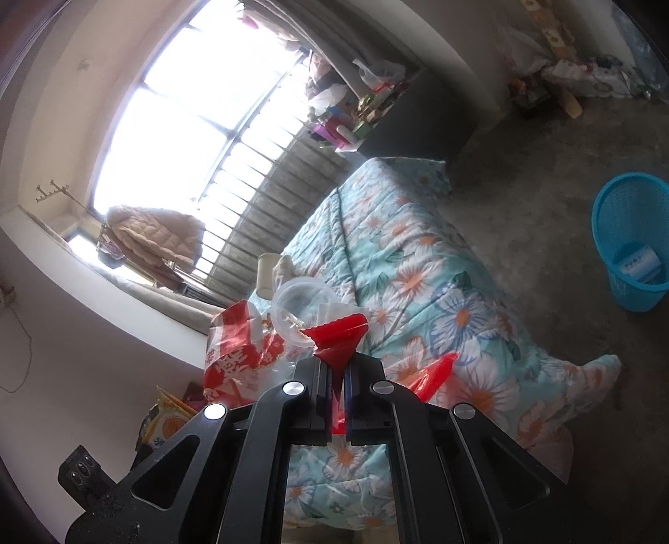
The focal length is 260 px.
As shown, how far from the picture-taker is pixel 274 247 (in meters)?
2.543

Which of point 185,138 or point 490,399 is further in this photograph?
point 185,138

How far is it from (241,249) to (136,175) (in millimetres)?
1471

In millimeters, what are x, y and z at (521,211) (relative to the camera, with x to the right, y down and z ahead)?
(576, -202, 665)

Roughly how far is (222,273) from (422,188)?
98.32 inches

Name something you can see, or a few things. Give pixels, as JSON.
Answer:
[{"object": "blue basket", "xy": [627, 234]}]

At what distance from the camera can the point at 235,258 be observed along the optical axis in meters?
2.518

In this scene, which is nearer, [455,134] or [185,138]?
[455,134]

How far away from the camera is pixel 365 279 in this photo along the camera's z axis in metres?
0.329

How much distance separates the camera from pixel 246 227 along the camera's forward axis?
2.384 m

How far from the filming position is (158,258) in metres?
1.695

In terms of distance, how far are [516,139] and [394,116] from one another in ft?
1.718

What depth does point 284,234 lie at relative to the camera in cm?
249.7

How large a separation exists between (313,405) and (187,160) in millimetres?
2668

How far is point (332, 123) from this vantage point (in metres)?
1.026

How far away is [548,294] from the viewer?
502 mm

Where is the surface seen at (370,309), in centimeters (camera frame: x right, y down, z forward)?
(3.2, 4.0, 29.5)

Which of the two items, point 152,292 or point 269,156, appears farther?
point 269,156
